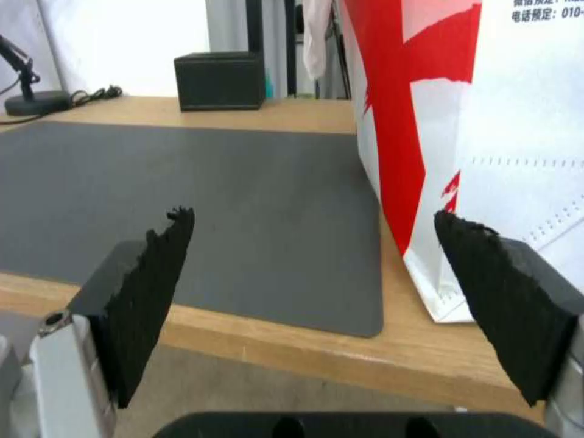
camera range to pixel column 354, row 33 (centimetres) = 25.0
camera range to the mat @ column 181, row 183 (centimetres) = 43.8
camera range to pixel column 197, row 17 (centimetres) = 82.3
camera range to pixel column 547, row 379 (centimetres) = 7.9
camera range to pixel column 310, row 360 (centimetres) = 23.8
camera range to pixel column 191, row 91 (centimetres) = 73.2
